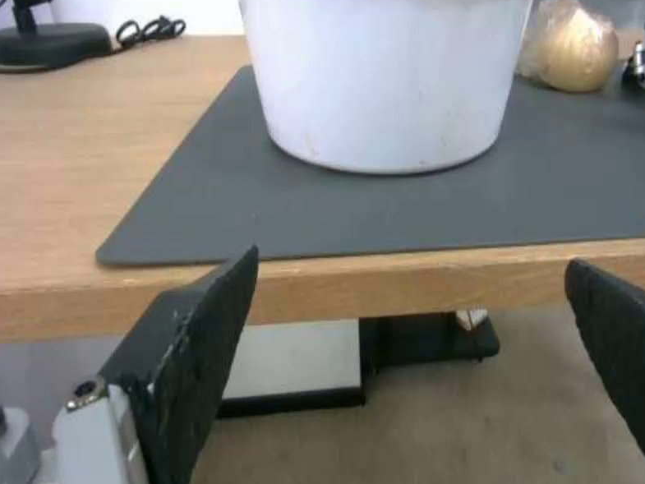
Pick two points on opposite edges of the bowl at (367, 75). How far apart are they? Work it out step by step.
True size ≈ 17.7 cm
Endpoints: (255, 75), (513, 75)
Apparent size = 513 - 255 = 258 px
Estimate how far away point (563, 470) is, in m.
1.005
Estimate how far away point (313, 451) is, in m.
1.041
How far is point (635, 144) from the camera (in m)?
0.323
